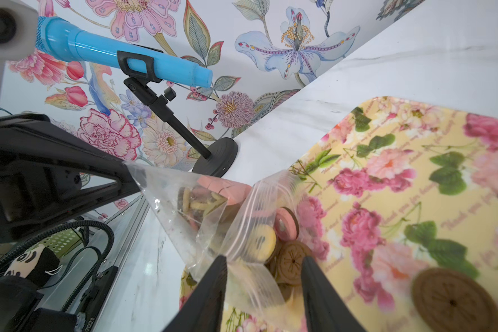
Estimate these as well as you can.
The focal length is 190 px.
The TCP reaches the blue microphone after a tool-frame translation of 256 millimetres left, 109 millimetres up and 212 millimetres forward.
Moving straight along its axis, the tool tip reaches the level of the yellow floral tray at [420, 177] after 61 millimetres.
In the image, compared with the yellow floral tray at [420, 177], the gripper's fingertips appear lower.
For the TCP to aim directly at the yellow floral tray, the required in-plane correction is 118 millimetres right and 14 millimetres up.
